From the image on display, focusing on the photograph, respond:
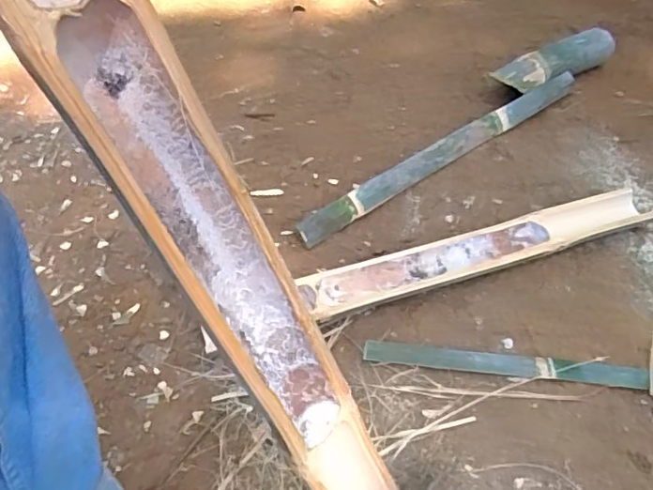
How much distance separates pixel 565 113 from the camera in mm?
1085

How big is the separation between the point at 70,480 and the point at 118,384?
260mm

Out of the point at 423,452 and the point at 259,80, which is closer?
the point at 423,452

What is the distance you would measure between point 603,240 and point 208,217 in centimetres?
67.6

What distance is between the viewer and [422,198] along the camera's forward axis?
924mm

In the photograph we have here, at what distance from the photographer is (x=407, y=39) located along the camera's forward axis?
1.308 metres

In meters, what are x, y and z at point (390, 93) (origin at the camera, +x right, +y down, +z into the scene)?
(0.135, -0.318, 1.174)

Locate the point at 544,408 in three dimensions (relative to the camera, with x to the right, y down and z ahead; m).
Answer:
(0.257, 0.193, 0.659)

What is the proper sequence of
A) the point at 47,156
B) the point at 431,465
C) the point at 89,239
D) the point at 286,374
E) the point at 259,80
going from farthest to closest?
the point at 259,80, the point at 47,156, the point at 89,239, the point at 431,465, the point at 286,374

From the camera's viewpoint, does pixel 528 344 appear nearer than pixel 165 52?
No

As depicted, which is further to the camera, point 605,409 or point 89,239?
point 89,239

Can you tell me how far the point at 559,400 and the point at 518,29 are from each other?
0.971m

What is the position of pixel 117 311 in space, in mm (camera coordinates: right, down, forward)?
(-286, 91, 766)

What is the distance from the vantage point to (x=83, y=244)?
864 millimetres

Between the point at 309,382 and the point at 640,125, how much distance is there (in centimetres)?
91.7

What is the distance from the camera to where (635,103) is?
1103 mm

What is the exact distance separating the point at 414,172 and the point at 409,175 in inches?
0.41

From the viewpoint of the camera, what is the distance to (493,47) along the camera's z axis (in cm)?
125.9

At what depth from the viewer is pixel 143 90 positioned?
1.078ft

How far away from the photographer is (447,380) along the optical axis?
2.237 feet

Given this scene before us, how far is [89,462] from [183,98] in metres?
0.311

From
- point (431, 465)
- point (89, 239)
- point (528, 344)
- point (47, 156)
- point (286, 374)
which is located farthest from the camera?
point (47, 156)

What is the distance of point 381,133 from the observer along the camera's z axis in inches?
42.09
